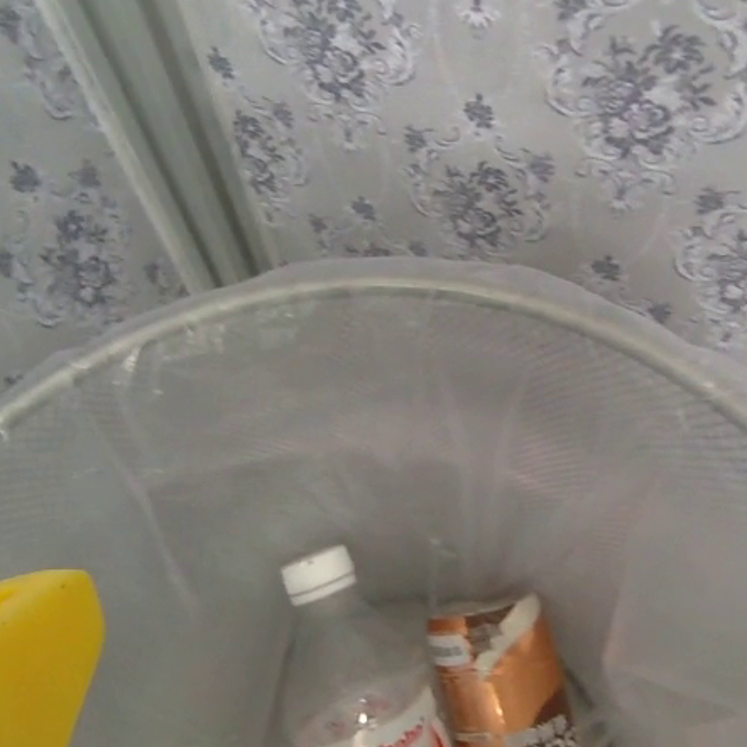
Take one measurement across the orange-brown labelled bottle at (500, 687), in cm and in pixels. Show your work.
True size ≈ 5.5 cm
Edge pixels: (447, 700), (562, 673)
Size in the image = √((562 − 447)² + (700 − 673)²) = 118 px
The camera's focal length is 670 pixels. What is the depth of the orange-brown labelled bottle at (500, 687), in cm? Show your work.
Depth = focal length × true size ÷ size in the image = 670 × 5.5 ÷ 118 = 31.2 cm
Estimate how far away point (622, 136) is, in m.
0.232
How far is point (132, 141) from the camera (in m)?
0.288
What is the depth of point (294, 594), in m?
0.293
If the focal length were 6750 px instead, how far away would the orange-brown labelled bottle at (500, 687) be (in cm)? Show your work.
Depth = focal length × true size ÷ size in the image = 6750 × 5.5 ÷ 118 = 314.6 cm
